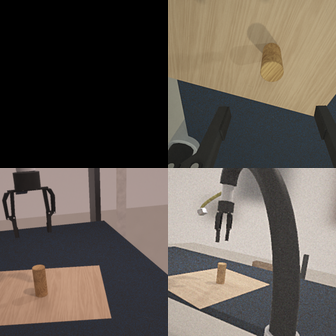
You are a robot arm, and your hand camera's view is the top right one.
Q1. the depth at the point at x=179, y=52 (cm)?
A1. 32.4 centimetres

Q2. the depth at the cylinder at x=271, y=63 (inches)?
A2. 8.5 inches

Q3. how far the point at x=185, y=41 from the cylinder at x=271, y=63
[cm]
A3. 19.5 centimetres

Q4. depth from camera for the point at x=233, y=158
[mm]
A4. 543 millimetres

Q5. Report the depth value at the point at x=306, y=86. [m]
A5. 0.335 metres

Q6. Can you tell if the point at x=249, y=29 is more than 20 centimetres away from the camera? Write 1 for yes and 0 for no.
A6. 1

